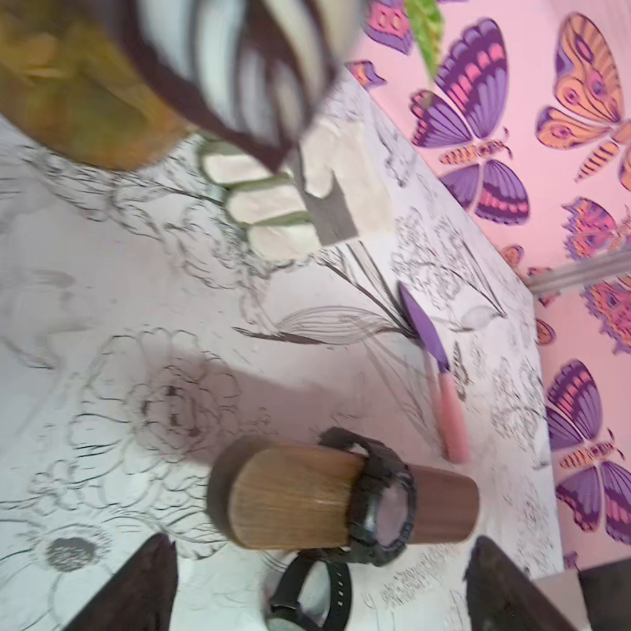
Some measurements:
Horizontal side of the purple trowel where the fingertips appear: left
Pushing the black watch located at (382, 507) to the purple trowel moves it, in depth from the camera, farther
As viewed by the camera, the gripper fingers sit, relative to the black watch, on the left.
